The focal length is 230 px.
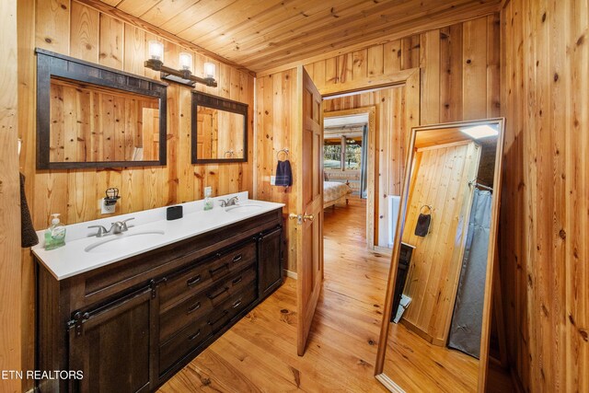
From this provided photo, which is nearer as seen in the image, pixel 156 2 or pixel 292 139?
pixel 156 2

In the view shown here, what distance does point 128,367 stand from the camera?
1256mm

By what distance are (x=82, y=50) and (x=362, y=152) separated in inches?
285

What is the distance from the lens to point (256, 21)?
1891mm

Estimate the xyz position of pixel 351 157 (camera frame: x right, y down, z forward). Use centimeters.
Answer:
(223, -152, 927)

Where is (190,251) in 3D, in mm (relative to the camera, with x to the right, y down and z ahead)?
(-702, 374, 1592)

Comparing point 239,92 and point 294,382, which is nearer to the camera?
point 294,382

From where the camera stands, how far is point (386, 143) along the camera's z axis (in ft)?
11.7

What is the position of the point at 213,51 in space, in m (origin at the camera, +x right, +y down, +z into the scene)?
(-0.82, -1.47, 2.37)

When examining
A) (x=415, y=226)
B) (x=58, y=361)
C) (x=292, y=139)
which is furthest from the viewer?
(x=292, y=139)

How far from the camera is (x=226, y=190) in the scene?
267cm

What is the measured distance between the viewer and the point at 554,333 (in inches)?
38.9

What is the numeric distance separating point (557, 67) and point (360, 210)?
18.3ft

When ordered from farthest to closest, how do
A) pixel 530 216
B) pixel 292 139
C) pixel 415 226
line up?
pixel 292 139 > pixel 415 226 > pixel 530 216

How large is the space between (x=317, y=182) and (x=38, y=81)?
202 cm

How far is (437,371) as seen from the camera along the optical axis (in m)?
1.45

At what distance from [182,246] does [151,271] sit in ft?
0.77

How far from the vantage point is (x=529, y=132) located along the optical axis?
1.28 m

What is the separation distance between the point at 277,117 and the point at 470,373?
2.72 metres

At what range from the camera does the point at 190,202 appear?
223 cm

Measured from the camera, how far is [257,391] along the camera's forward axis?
4.64 ft

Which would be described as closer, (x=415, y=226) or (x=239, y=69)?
(x=415, y=226)

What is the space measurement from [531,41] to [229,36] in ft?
6.92
